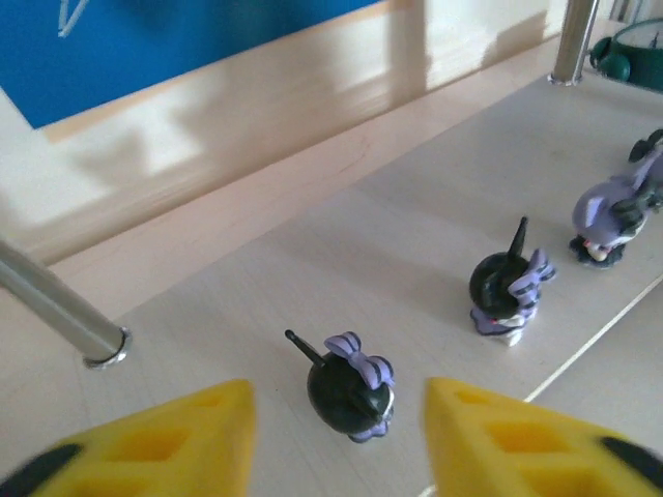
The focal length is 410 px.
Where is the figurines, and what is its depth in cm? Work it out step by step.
Pixel: (350, 385)
Opposite edges: (307, 393), (389, 362)
Apparent span = √((389 − 307)² + (393 − 362)²) = 88 px
Actual span ≈ 3.7 cm
Distance from the camera = focal length × actual span ÷ apparent span = 410 × 3.7 ÷ 88 = 17.2 cm
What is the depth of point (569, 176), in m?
0.303
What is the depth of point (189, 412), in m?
0.074
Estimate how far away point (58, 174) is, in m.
0.387
